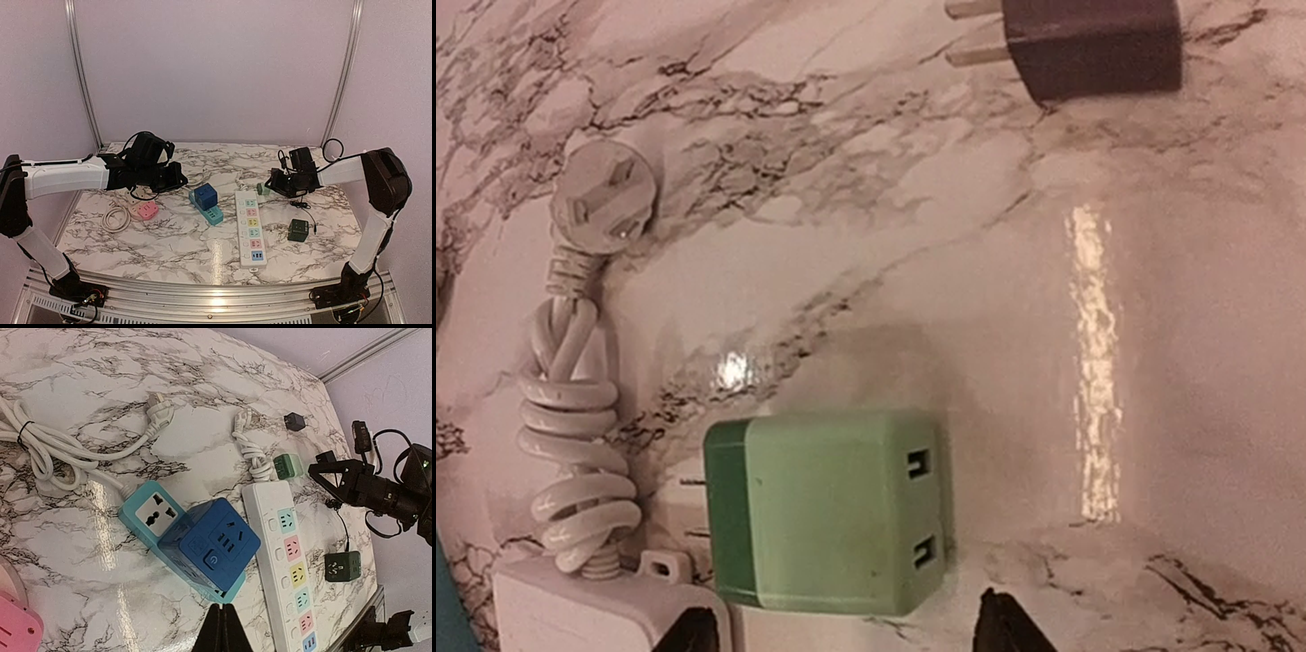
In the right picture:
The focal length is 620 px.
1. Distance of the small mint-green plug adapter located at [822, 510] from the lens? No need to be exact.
Approx. 11 cm
